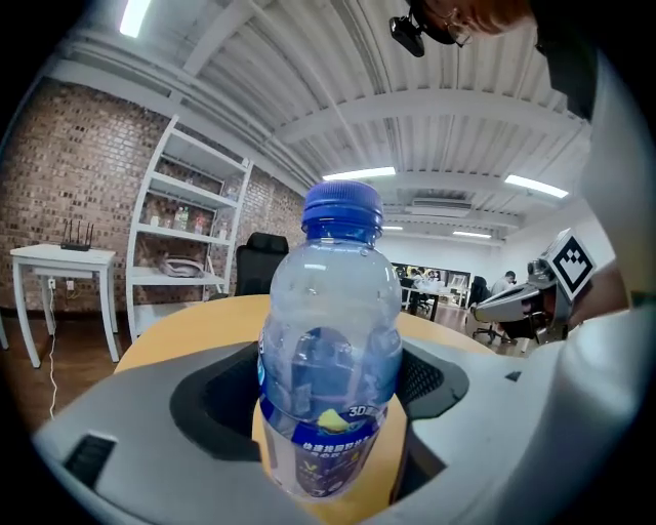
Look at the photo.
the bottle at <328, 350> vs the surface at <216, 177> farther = the surface at <216, 177>
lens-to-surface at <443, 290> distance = 6.3 ft
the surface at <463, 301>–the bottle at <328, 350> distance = 21.2 ft
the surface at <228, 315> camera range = 1.3 ft
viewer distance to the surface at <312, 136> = 6.7 ft
